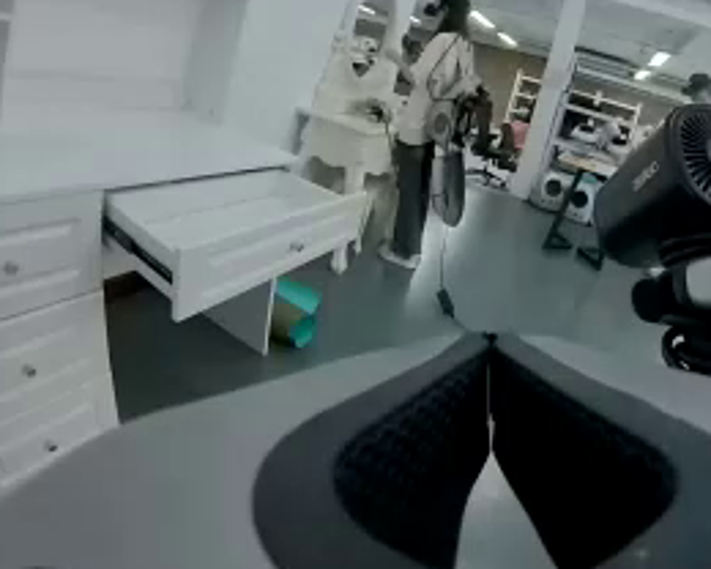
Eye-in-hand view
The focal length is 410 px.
Give the pixel coordinates of any drawer. (x=239, y=231)
If I'm looking through this camera, how far away is the spot at (x=149, y=302), in centimeters? 172.3 cm.
Which has the lower depth value, the spot at (x=337, y=231) or the spot at (x=184, y=34)? The spot at (x=337, y=231).
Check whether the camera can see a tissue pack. No.
